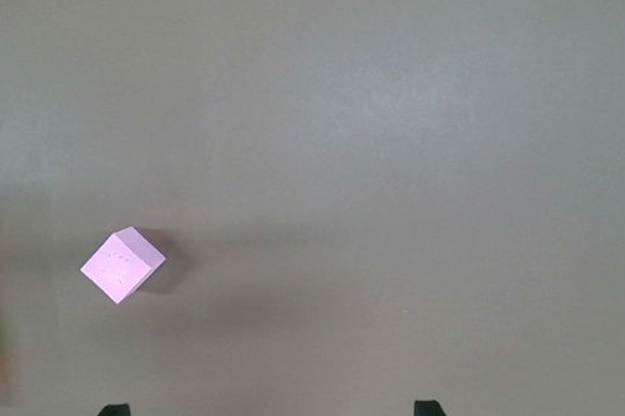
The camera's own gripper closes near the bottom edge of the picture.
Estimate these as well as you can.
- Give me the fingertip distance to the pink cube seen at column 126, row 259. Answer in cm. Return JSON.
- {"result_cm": 44.2}
